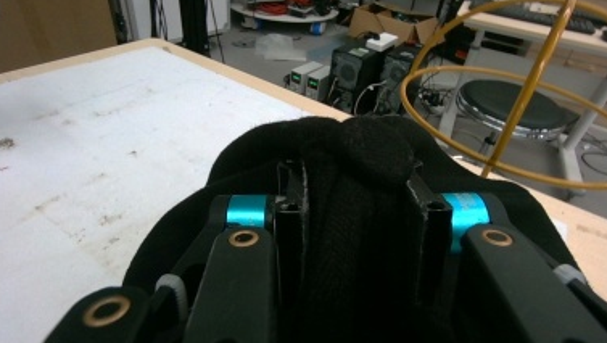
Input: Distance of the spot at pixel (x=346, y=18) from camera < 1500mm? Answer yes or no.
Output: no
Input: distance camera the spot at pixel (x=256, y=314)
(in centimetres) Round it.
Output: I'd say 5cm.
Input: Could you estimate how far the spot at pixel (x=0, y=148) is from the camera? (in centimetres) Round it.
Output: 44cm, roughly.
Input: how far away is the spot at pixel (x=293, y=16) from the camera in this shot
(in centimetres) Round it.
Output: Depth: 270cm.
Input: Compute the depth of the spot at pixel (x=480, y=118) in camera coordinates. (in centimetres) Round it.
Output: About 100cm.
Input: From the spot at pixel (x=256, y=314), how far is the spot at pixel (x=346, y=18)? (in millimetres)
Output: Close to 3311mm.
